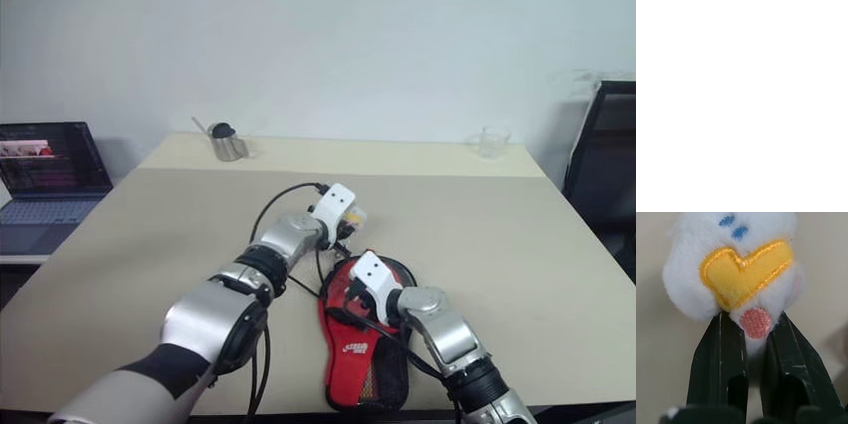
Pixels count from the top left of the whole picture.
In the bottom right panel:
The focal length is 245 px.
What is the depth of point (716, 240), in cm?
7.7
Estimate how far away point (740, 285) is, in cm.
7.3
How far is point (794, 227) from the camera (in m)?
0.084
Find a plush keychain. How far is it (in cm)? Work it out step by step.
Position in the image: (735, 263)
Edges: (677, 221), (796, 298)
Size in pixels = √((796 − 677)² + (298 − 221)²) = 142 px
Actual size ≈ 4.7 cm
Distance from the camera = focal length × actual size / size in pixels = 245 × 4.7 / 142 = 8.1 cm
